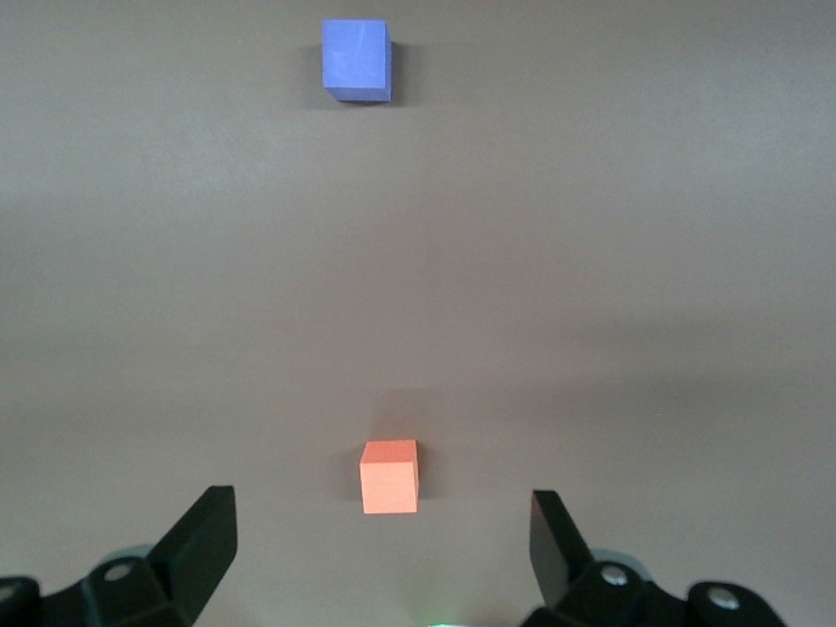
Prompt: Point to the purple block.
Response: (355, 59)

Prompt: At which pixel can you see an orange block, and how far away, in millimeters?
Response: (389, 477), 568 mm

